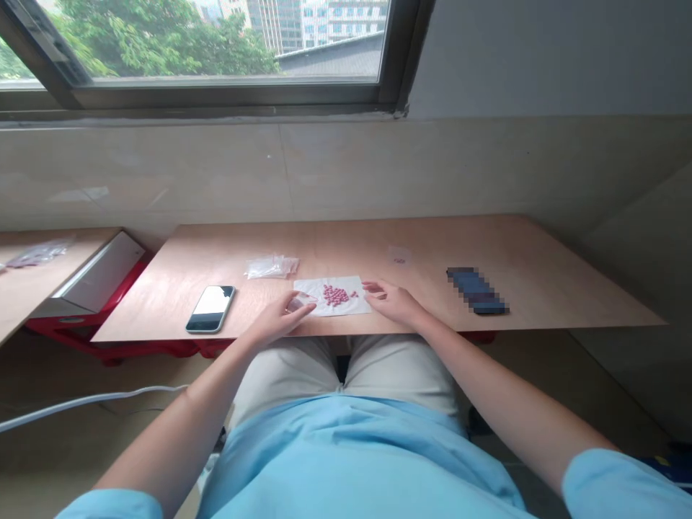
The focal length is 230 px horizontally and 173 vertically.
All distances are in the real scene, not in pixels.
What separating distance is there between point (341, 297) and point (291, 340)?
16.9cm

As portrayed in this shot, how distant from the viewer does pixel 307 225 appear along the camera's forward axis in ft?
2.608

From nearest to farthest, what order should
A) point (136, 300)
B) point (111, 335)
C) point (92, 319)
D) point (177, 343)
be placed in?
point (111, 335) < point (136, 300) < point (92, 319) < point (177, 343)

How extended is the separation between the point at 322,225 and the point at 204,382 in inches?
24.69

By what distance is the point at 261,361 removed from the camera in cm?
45.6

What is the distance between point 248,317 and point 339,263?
297 millimetres

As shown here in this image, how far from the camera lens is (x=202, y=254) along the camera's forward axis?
2.171 ft

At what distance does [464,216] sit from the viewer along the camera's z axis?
0.827 m

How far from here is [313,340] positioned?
0.551m

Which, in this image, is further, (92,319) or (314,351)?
(92,319)

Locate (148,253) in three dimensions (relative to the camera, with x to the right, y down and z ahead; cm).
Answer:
(-77.3, -3.3, 85.5)

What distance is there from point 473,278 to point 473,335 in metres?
0.649

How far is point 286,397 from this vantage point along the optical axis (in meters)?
0.393

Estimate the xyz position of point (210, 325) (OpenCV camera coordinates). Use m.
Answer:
(-0.296, 0.191, 0.482)

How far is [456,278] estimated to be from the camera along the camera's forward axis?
62.2cm

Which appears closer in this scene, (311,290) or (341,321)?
(341,321)

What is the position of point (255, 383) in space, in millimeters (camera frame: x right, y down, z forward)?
(-167, 303, 414)

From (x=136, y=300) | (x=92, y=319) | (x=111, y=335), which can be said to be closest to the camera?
(x=111, y=335)

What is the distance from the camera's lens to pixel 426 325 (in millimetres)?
400

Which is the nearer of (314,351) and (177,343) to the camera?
(314,351)

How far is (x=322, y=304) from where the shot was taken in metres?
0.543

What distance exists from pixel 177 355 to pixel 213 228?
2.625 ft

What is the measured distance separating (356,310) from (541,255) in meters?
0.565
